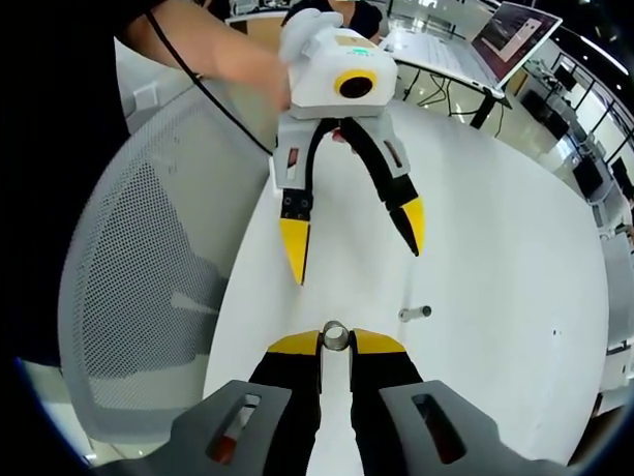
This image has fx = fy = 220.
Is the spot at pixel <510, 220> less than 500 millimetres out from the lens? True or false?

True.

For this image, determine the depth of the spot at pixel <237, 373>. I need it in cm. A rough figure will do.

21 centimetres.

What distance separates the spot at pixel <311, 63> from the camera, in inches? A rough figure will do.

4 inches.

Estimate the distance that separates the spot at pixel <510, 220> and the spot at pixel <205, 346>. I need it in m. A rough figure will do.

0.55 metres.

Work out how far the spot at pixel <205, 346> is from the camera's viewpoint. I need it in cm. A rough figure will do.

25 centimetres.

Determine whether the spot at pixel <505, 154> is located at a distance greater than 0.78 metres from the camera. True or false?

False.

